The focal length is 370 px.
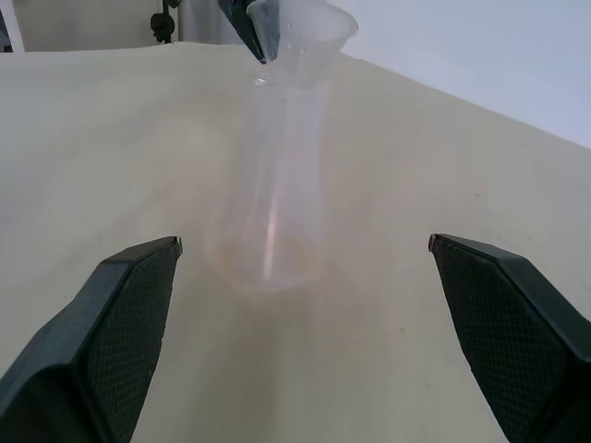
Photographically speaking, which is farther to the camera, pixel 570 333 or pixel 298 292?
pixel 298 292

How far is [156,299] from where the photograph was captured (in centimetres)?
8.3

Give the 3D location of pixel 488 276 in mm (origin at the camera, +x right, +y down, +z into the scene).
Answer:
(41, 11, 74)

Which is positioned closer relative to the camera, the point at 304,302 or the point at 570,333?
the point at 570,333

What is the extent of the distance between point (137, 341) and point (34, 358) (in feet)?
0.061

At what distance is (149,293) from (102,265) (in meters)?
0.011

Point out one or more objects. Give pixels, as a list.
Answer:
- funnel (308, 28)

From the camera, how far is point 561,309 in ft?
0.203

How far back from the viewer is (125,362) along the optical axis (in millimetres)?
67

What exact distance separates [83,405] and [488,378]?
0.075 metres

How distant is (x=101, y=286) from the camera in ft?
0.218

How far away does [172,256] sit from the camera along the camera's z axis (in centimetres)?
9.6

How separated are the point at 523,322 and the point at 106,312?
7.3 centimetres

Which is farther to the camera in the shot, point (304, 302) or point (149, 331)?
point (304, 302)

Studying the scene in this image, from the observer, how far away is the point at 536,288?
0.066 metres

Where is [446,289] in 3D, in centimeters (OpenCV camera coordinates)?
(4.1, 1.8, 9.5)

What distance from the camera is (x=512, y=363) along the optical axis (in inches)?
2.62

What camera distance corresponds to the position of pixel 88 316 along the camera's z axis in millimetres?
60
